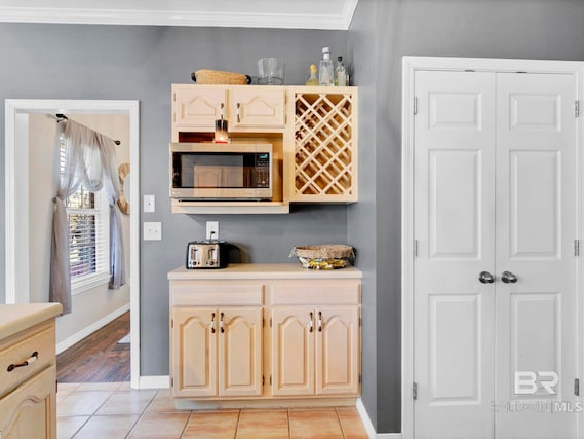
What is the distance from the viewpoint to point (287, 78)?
2812mm

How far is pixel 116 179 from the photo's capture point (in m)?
4.58

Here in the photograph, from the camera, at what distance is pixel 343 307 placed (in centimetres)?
235

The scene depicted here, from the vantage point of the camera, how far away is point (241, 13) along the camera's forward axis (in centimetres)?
271

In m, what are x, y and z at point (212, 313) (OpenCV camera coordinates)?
(-0.49, 0.58, 2.31)

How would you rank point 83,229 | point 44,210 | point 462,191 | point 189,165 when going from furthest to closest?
1. point 83,229
2. point 44,210
3. point 189,165
4. point 462,191

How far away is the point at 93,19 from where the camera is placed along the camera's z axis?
8.82ft

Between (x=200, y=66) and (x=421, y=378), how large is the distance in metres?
2.53

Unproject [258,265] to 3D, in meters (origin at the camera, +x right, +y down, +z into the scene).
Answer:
(-0.25, 0.33, 2.70)

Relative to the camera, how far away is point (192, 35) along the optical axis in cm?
275

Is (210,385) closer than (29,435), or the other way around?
(29,435)

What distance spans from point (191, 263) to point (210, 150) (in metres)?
0.75

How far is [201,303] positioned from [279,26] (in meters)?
2.07

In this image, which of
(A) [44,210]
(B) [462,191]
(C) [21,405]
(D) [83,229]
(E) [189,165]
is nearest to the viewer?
(C) [21,405]

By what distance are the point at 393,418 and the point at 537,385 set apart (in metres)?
0.80

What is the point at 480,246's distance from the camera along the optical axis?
198cm

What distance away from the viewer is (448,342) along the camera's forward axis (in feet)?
6.49

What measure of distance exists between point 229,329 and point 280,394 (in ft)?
1.72

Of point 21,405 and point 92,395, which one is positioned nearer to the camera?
point 21,405

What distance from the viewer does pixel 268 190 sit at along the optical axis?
7.74 feet

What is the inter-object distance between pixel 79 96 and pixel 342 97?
190cm

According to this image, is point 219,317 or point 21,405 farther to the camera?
point 219,317

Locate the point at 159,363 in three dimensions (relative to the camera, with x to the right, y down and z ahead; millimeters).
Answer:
(-974, 1056, 2729)
